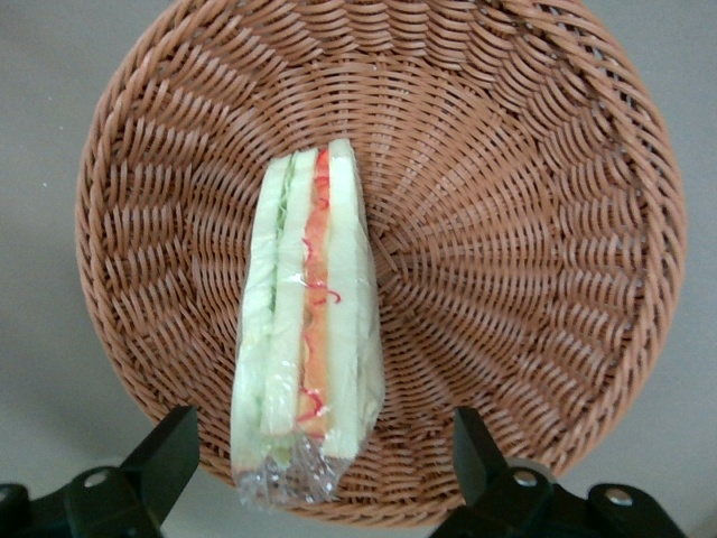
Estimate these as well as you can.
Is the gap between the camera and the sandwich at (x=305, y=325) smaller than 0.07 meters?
no

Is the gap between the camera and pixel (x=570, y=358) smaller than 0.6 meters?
yes

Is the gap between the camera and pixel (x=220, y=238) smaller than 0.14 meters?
no

